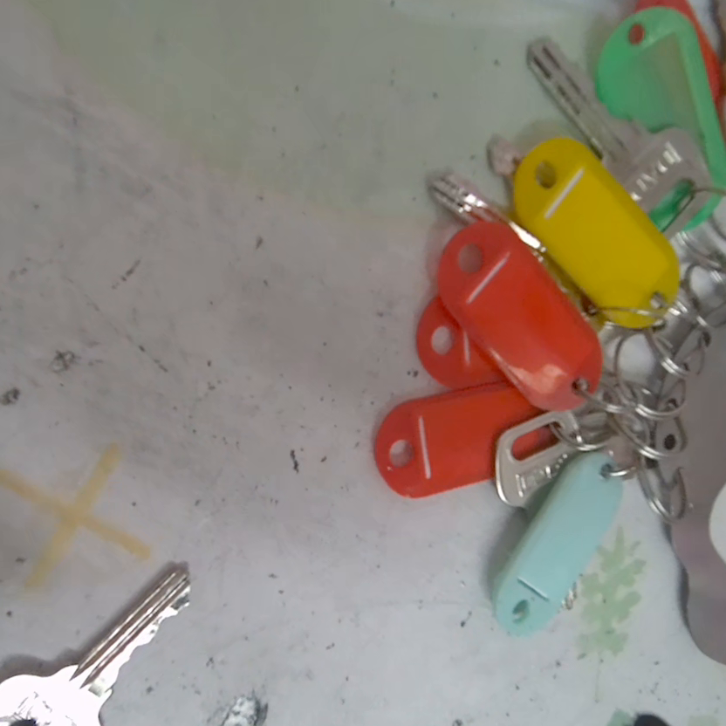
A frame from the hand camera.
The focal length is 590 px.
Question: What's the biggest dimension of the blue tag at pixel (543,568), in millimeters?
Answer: 49mm

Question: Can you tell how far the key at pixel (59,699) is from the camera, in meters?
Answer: 0.124m

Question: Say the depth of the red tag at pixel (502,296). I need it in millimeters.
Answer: 134mm

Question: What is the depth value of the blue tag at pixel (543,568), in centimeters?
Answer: 14.9cm

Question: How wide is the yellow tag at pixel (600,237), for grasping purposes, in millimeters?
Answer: 23mm

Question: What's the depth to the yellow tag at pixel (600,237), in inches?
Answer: 5.4in

